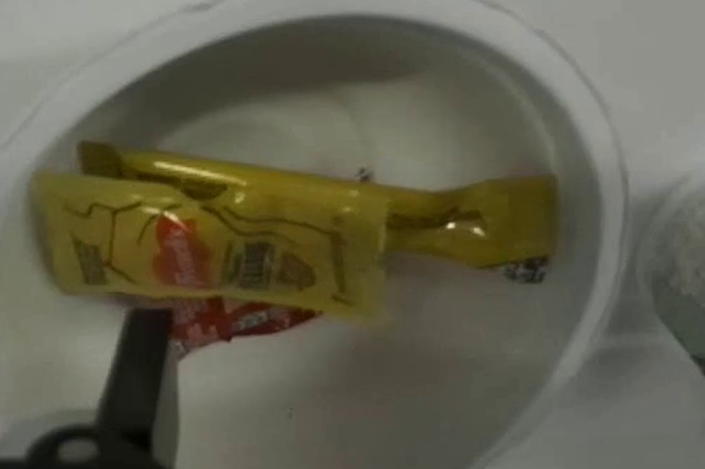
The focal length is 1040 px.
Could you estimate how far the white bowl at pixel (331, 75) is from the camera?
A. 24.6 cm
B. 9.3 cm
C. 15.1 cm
A

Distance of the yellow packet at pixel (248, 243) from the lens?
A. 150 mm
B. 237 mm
B

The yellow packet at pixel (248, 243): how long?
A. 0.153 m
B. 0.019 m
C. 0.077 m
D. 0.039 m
C

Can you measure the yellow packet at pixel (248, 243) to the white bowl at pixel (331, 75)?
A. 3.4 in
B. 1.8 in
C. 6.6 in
B

